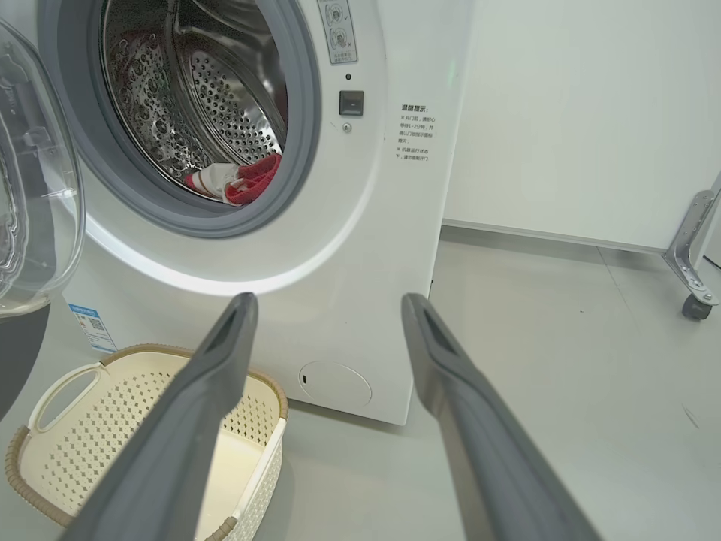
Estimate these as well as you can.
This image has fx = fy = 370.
Roughly how far is the wheel at [692, 303] from the basket at [134, 406] in the actual scene? I need it in cm. Tell me briefly.
Estimated: 103.7 centimeters.
How distant is the clothes at [255, 176] from the machine at [375, 225]? I need it in cm. Tell me briefly.
About 20.5 centimeters, straight-line.
How far back from the lens is the basket at [134, 406]? I need it in cm. Tell me briefly.
It's about 46.8 centimeters away.
What distance separates the spot at [571, 391] from the camera? I need it in cm. Tell me briefly.
Approximately 61.8 centimeters.
Quick one: the machine at [375, 225] or the spot at [319, 486], which is farther out from the camera? Tell me briefly.
The spot at [319, 486].
distance from camera to the clothes at [255, 176]? I need it in cm. Tell me briefly.
Around 47.5 centimeters.
Report the depth value at the spot at [318, 406]. I need it in cm. Tell me briefly.
Estimated at 56.0 centimeters.
Distance from the spot at [284, 173] to the spot at [149, 291]? I need it in cm. Tell me briefly.
Around 26.1 centimeters.
